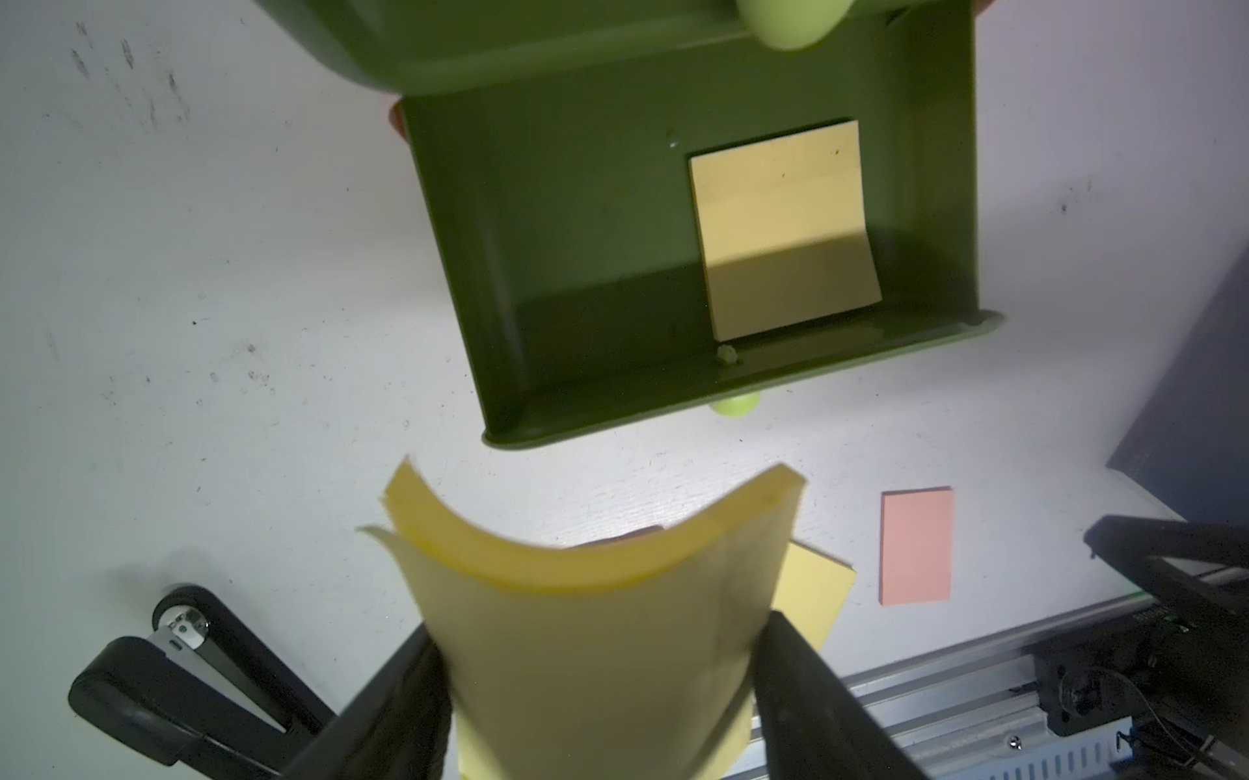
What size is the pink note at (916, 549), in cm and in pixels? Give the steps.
Actual size ≈ 7.8 cm
Edges: (915, 603), (918, 491)
Apparent size = √((918 - 915)² + (603 - 491)²) = 112 px
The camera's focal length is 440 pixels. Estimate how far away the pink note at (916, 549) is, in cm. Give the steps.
Depth = focal length × actual size / apparent size = 440 × 7.8 / 112 = 30.6 cm
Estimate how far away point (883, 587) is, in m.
0.31
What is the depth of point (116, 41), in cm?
23.9
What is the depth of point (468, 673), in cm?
8.4
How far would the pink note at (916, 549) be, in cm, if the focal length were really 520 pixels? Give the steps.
Depth = focal length × actual size / apparent size = 520 × 7.8 / 112 = 36.2 cm
